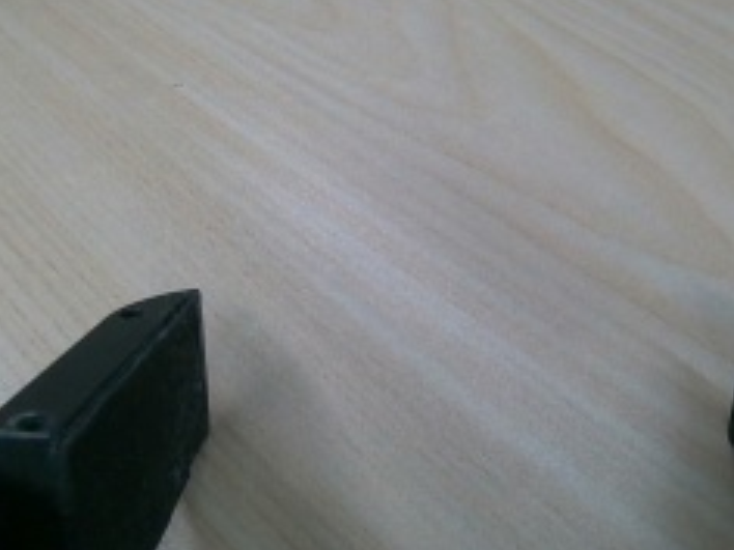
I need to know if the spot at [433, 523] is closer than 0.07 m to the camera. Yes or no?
no
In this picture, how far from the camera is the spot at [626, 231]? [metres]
0.117 m
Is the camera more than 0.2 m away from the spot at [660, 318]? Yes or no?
no
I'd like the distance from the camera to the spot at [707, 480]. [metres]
0.096 m
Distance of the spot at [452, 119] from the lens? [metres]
0.132 m
